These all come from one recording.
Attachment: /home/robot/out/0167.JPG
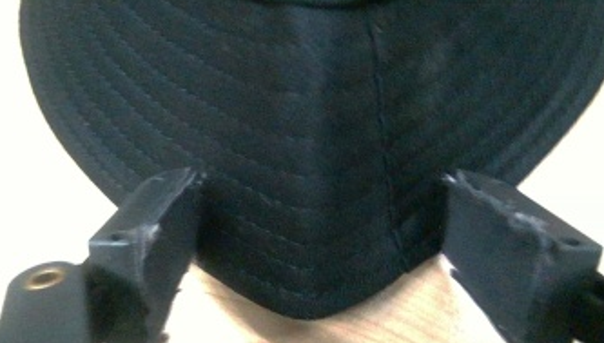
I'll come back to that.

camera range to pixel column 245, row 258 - 9 centimetres
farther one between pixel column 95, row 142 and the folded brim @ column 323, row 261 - pixel column 95, row 142
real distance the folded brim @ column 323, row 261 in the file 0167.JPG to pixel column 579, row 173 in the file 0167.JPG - 9 centimetres
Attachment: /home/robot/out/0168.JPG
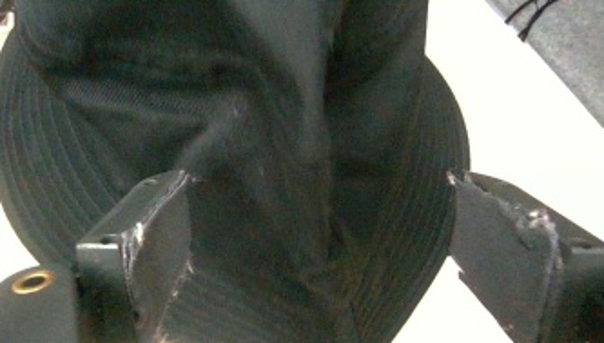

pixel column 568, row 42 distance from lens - 129 centimetres
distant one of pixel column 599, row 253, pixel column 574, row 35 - pixel column 574, row 35
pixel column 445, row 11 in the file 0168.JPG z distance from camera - 47 centimetres
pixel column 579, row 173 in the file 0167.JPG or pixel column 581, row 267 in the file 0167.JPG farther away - pixel column 579, row 173 in the file 0167.JPG
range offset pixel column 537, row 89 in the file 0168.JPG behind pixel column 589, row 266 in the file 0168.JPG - 37 centimetres
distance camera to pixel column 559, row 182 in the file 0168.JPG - 40 centimetres
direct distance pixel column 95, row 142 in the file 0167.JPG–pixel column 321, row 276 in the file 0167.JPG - 8 centimetres
